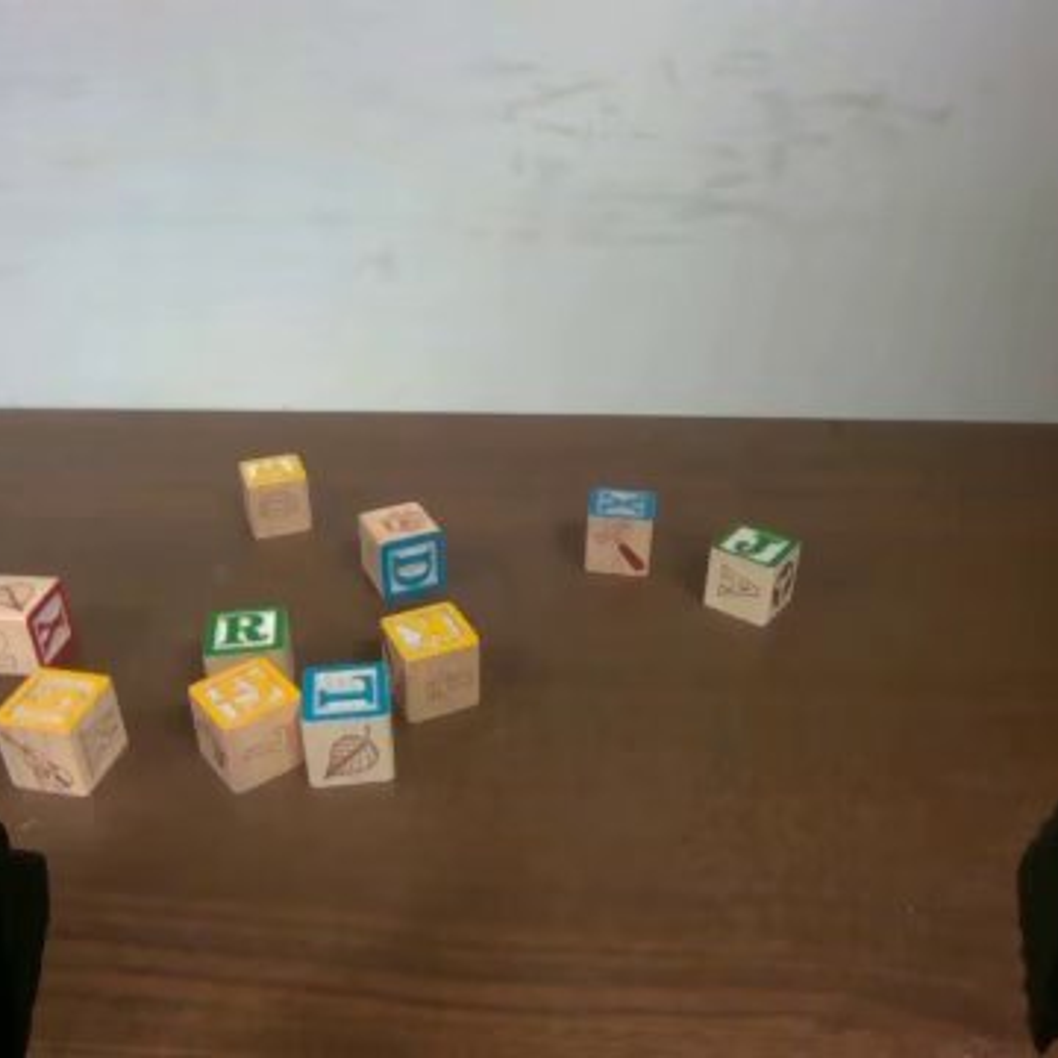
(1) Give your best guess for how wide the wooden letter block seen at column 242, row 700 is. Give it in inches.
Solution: The width of the wooden letter block seen at column 242, row 700 is 1.5 in.
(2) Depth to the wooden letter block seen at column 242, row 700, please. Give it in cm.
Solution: In camera coordinates, the wooden letter block seen at column 242, row 700 has a depth of 33.4 cm.
